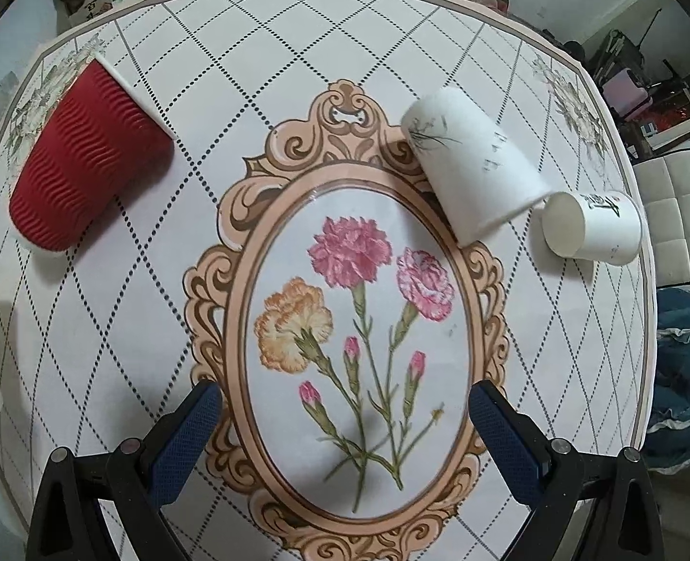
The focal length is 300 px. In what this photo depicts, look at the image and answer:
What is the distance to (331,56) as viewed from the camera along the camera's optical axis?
7.67 inches

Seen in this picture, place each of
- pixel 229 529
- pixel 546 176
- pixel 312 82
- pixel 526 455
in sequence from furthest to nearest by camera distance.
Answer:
pixel 546 176, pixel 312 82, pixel 229 529, pixel 526 455

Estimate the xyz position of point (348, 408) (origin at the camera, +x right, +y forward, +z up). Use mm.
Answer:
(2, 169, -77)

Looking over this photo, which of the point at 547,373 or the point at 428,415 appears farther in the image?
the point at 547,373

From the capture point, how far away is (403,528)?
164 millimetres

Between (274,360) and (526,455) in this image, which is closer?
(526,455)

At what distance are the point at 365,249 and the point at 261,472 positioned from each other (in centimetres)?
15.7

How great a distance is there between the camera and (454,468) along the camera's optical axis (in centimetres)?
17.6

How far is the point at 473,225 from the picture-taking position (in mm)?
148

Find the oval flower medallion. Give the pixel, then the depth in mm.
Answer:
(357, 317), 175 mm

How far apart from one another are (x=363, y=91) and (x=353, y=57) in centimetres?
4.3

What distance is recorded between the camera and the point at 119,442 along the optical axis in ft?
0.447

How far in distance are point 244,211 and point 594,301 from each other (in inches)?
12.76

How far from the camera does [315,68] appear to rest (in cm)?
19.1

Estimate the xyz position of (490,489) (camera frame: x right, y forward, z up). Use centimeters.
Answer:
(12.3, 18.0, -17.2)

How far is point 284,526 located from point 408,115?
0.936 feet

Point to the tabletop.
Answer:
(252,34)

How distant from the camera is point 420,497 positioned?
0.554 feet

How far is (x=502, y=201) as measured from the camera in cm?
13.2
